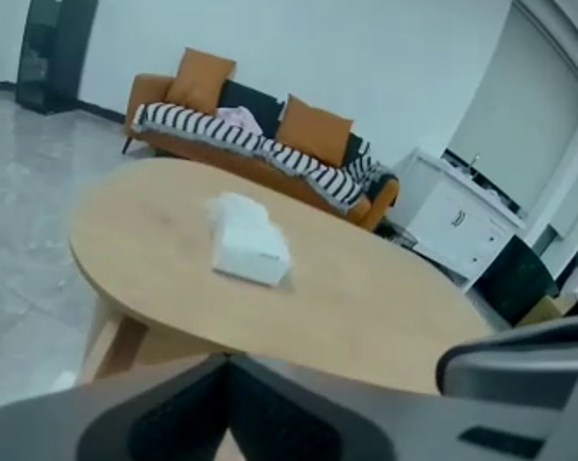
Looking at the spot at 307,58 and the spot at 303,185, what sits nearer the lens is the spot at 303,185.
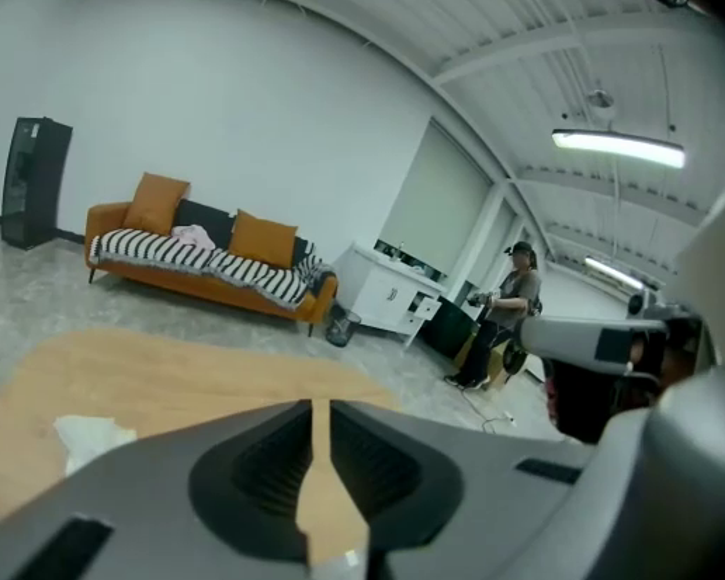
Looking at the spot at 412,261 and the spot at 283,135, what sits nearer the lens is the spot at 283,135.
